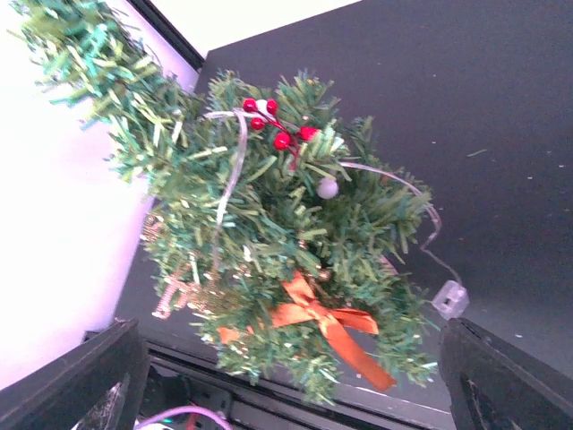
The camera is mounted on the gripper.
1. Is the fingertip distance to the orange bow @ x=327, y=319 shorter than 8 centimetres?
nope
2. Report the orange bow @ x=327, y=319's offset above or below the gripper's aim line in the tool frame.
7.9 centimetres down
